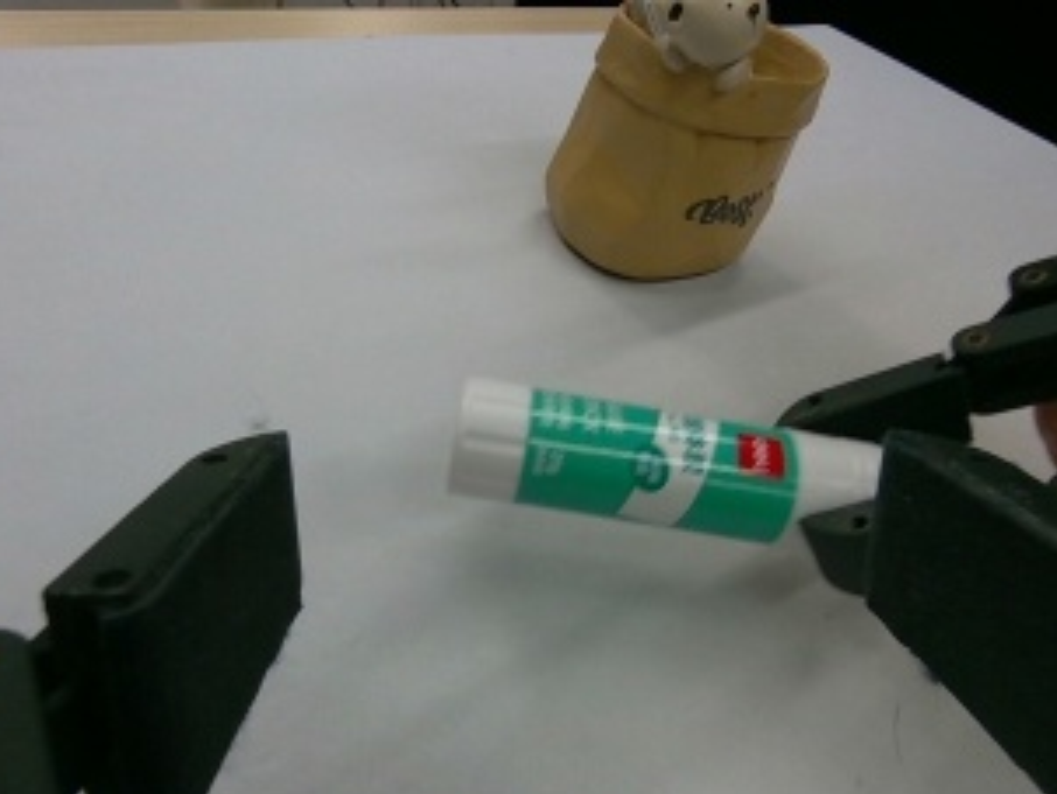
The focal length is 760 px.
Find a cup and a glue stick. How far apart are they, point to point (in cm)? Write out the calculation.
Cup: at (684, 159), depth ≈ 24.7 cm
Glue stick: at (621, 463), depth ≈ 15.1 cm
Difference in the image plane ≈ 9.9 cm
Depth difference = 24.7 − 15.1 = 9.6 cm
Total distance = √(difference in the image plane² + depth difference²) = √(9.9² + 9.6²) = 13.8 cm
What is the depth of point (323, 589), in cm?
16.7
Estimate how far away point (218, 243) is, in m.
0.248
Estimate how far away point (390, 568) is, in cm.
17.5
